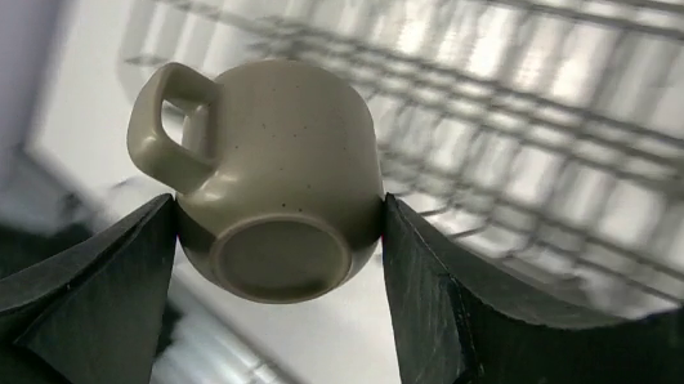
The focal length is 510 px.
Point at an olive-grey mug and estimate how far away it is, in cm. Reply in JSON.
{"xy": [289, 147], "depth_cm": 13.3}
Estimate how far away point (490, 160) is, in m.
0.347
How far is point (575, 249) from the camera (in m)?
0.315
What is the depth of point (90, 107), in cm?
63.0
